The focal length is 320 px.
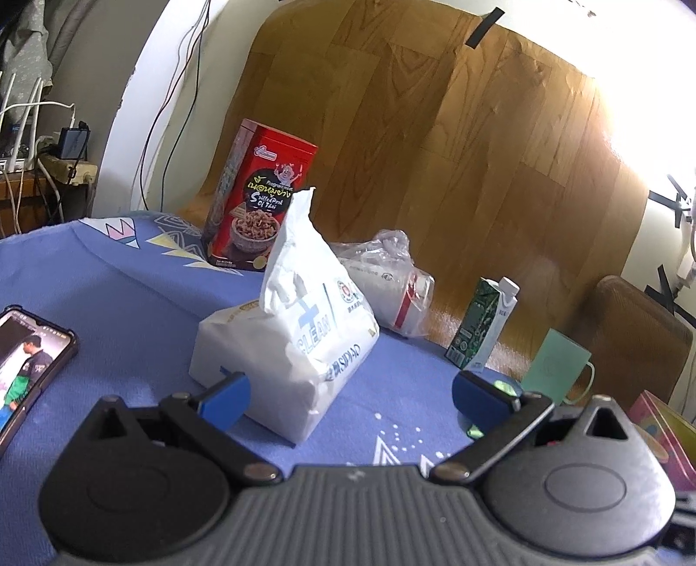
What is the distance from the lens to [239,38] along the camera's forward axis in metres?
0.443

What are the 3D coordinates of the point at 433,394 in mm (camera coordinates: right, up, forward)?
(78, -96, 306)

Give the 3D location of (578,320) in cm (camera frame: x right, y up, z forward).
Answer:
(38.2, -3.9, 46.0)

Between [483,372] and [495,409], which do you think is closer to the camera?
[495,409]

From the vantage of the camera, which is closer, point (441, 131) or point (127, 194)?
point (441, 131)

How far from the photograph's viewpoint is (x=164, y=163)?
52.8 cm

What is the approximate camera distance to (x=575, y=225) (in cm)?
43.5

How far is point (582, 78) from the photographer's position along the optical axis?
35.7cm

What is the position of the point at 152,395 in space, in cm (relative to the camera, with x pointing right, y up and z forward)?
(-11.9, -5.7, 15.6)

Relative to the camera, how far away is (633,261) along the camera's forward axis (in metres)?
0.423

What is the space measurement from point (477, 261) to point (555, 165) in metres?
0.213

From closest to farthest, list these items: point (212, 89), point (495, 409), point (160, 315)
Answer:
1. point (495, 409)
2. point (160, 315)
3. point (212, 89)

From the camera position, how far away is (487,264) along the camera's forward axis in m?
0.484

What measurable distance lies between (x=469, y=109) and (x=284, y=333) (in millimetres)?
460

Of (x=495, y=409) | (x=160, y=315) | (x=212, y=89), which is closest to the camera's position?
(x=495, y=409)

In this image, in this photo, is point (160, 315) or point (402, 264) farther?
point (402, 264)

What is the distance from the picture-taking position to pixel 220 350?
0.563 feet

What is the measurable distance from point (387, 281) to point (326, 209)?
0.180 meters

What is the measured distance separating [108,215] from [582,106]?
875 millimetres

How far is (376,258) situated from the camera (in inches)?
17.04

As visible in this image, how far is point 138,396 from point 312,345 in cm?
11.0

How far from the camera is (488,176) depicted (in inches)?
17.63

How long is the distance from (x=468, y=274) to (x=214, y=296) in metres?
0.374
